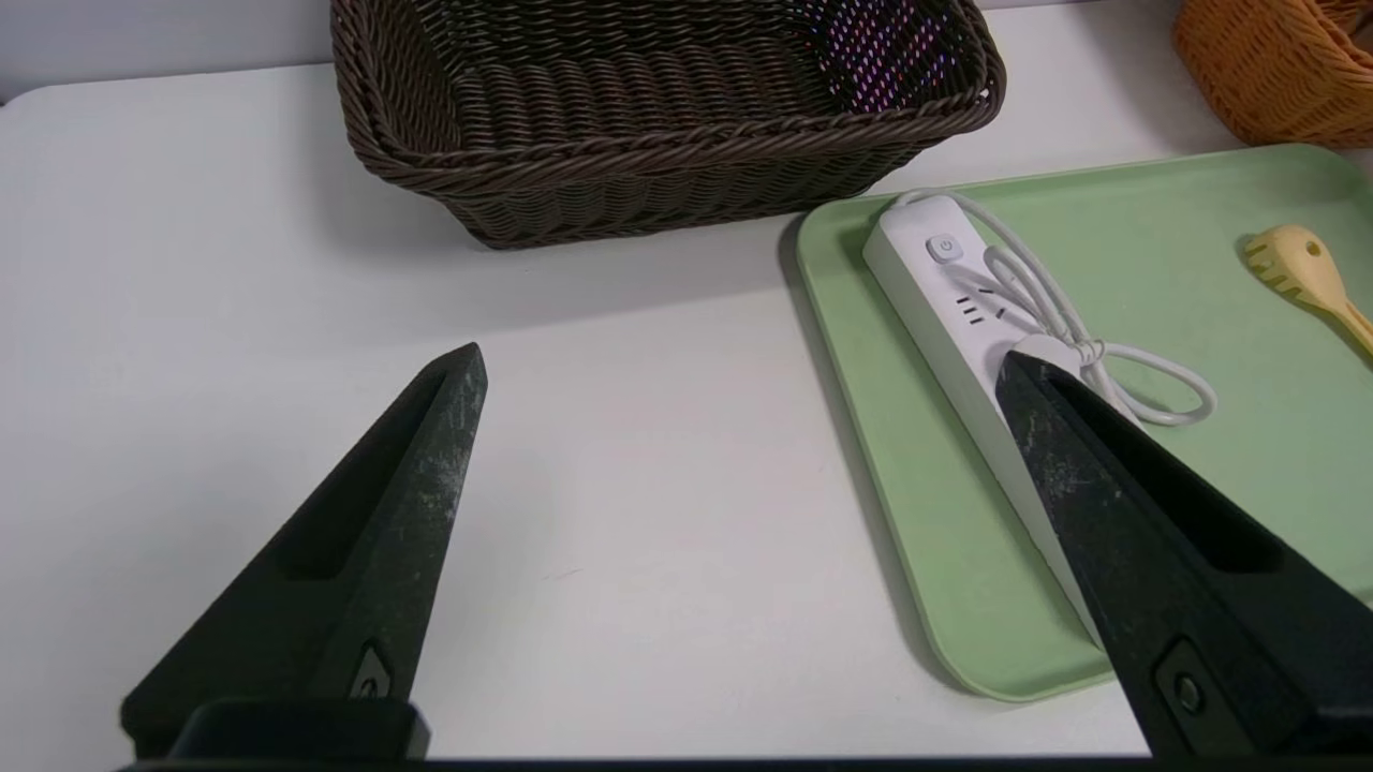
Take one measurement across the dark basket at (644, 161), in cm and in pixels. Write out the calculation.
Real size ≈ 27.8 cm
Edges: (345, 124), (986, 124)
Apparent size = 986 − 345 = 641 px
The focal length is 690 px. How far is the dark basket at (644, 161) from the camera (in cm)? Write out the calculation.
Depth = focal length × real size / apparent size = 690 × 27.8 / 641 = 29.9 cm
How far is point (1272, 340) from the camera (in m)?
0.388
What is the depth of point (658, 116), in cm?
41.5
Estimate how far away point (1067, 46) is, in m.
0.494
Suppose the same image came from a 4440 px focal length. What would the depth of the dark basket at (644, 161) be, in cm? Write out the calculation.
Depth = focal length × real size / apparent size = 4440 × 27.8 / 641 = 192.6 cm
